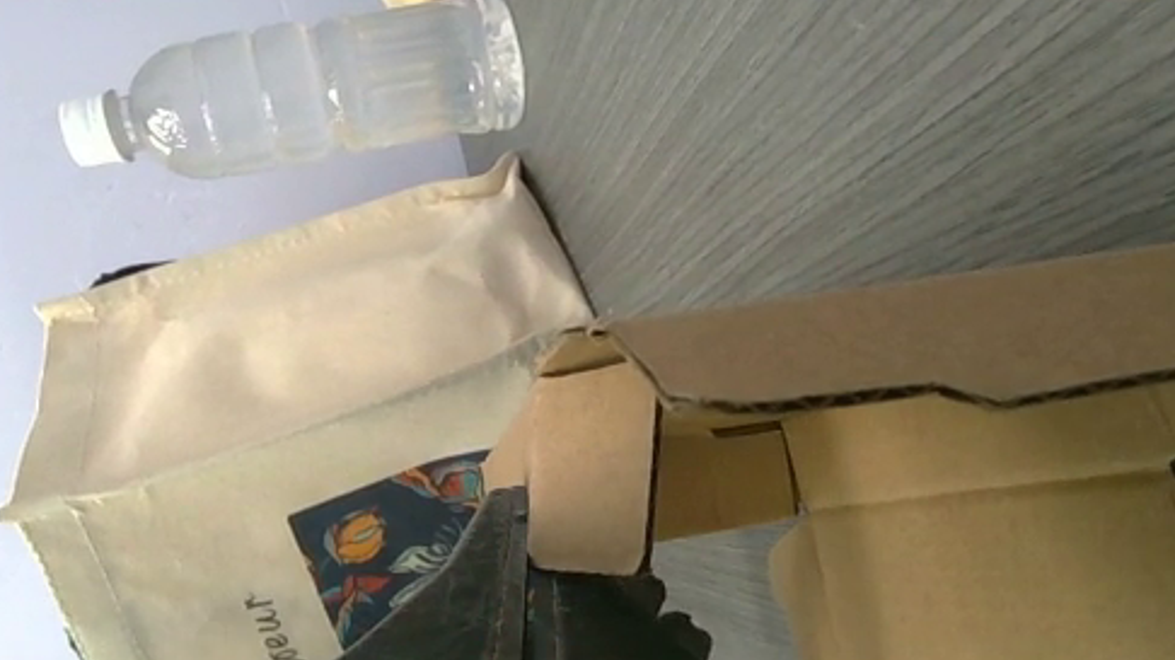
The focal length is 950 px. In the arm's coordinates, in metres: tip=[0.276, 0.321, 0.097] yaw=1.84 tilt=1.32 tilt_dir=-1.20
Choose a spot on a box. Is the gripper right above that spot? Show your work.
Box: at (977, 433)
Going straight down, the gripper lands at: (999, 416)
Offset right in the picture ~ -0.002 m
Offset up in the picture ~ -0.007 m
Picture right, in the arm's axes = (cos(yaw), sin(yaw)) = (cos(1.84), sin(1.84)) = (-0.266, 0.964)
Picture up, in the arm's axes = (-sin(yaw), cos(yaw)) = (-0.964, -0.266)
Move = offset right * picture right + offset up * picture up = -0.002 * (-0.266, 0.964) + (-0.007) * (-0.964, -0.266) = (0.007, 0.000) m
Target = tip + move = (0.276, 0.321) + (0.007, 0.000) = (0.283, 0.321) m
Length of the move = sqrt(0.007**2 + 0.000**2) = 0.007 m
Lined up (within 0.02 m)? 0.007 < 0.02, so yes
